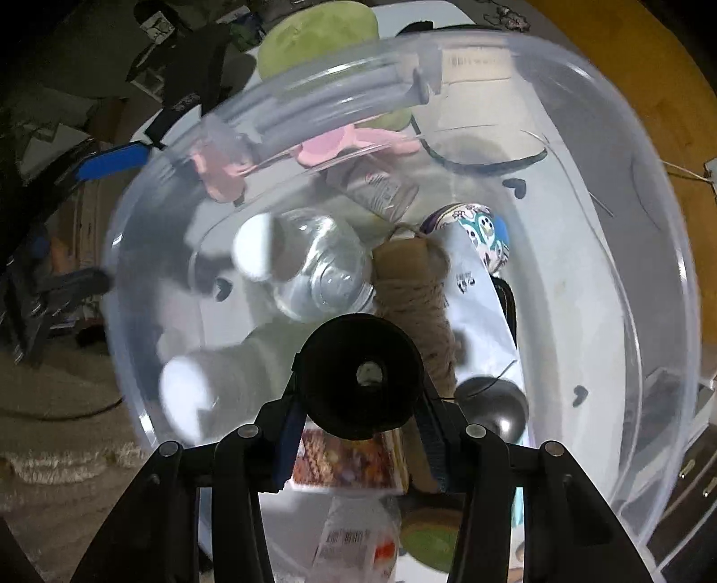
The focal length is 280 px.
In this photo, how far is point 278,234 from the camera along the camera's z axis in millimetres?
113

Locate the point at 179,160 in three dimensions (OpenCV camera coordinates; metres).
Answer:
(-0.077, -0.062, 0.086)

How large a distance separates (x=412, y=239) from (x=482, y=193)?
0.132m

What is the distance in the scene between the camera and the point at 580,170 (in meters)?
0.234

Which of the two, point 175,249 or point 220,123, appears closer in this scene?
point 220,123

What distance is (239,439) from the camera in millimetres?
72

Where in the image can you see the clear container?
[646,251]

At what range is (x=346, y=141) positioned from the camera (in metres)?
0.242

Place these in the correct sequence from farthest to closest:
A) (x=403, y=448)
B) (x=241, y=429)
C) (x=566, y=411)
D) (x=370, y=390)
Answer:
(x=566, y=411) → (x=403, y=448) → (x=370, y=390) → (x=241, y=429)

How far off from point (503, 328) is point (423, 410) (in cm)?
12.7

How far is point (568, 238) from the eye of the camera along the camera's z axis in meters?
0.242

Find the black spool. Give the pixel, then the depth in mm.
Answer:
[363, 376], 116 mm

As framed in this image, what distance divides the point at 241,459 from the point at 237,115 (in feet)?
0.389

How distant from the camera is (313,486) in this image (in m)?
0.170

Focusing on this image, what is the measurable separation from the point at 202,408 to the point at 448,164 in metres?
0.302

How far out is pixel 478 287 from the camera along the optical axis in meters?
0.188

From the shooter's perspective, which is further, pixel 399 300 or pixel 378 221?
pixel 378 221

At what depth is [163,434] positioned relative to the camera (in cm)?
9.6

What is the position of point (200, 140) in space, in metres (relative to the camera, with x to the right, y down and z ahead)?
(-0.066, -0.068, 0.083)
